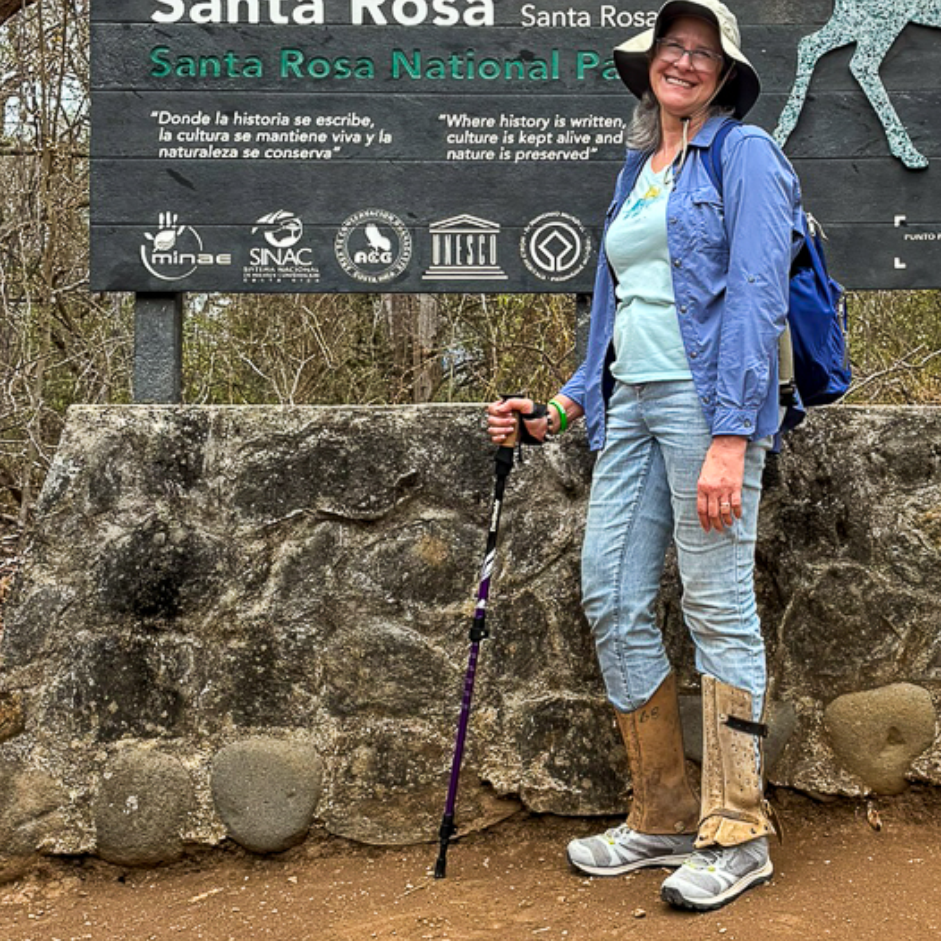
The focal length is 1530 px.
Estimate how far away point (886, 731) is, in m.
4.043
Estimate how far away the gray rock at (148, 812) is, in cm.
397.1
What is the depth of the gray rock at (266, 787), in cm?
399.6
